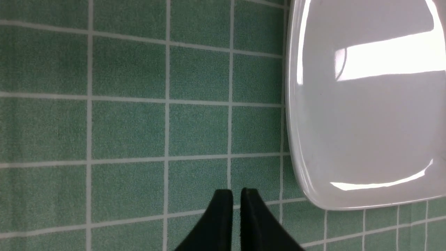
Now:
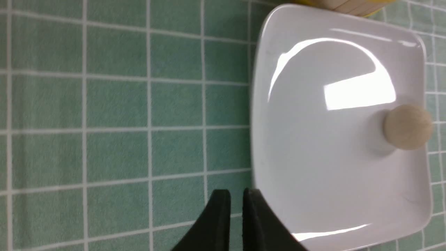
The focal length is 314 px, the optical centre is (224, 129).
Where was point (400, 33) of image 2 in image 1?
out of view
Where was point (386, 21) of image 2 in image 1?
out of view
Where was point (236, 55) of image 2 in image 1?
out of view
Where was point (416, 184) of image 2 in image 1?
out of view
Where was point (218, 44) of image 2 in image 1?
out of view
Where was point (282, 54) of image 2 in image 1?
out of view
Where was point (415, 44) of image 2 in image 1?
out of view
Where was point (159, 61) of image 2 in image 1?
out of view
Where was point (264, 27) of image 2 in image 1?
out of view
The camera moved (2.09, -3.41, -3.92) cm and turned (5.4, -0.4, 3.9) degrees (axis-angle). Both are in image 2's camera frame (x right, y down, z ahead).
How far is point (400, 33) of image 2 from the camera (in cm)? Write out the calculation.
In image 1: out of view, so can't triangulate
Estimated depth ≈ 36.1 cm
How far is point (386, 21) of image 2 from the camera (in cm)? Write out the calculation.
In image 1: out of view, so can't triangulate
Estimated depth ≈ 38.5 cm
